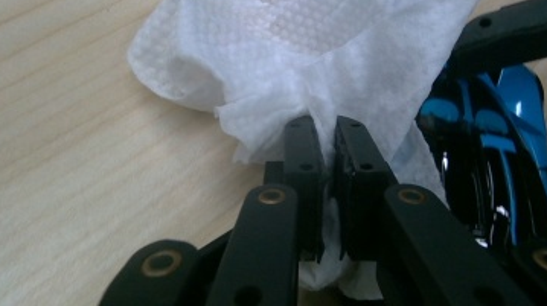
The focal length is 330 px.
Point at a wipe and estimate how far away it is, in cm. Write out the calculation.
Location: (303, 47)
Edges: (137, 34), (428, 88)
Apparent size = sqrt((428 - 137)^2 + (88 - 34)^2) = 296 px
Real size: about 8.4 cm
Distance from the camera = focal length * real size / apparent size = 330 * 8.4 / 296 = 9.4 cm
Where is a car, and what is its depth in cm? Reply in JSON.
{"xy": [503, 162], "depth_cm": 9.2}
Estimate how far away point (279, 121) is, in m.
0.089
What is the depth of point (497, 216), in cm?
8.6
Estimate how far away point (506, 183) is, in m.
0.089
